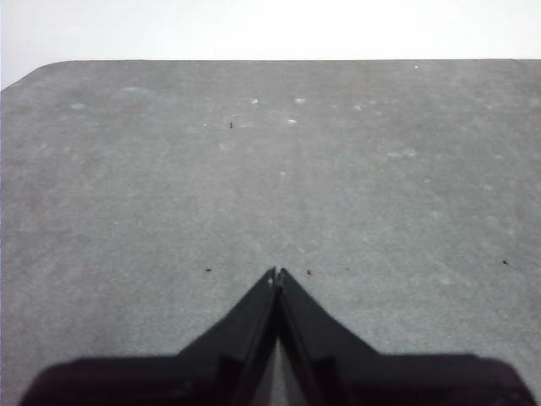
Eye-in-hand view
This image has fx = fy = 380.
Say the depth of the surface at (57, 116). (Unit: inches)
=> 19.8 in.
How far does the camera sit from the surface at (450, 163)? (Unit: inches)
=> 16.1 in.
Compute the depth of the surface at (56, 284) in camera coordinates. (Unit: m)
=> 0.269 m.
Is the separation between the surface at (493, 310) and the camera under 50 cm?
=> Yes.
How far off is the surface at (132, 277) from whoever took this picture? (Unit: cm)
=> 27.5 cm.
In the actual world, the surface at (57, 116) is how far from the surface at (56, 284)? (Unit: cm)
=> 31.7 cm.
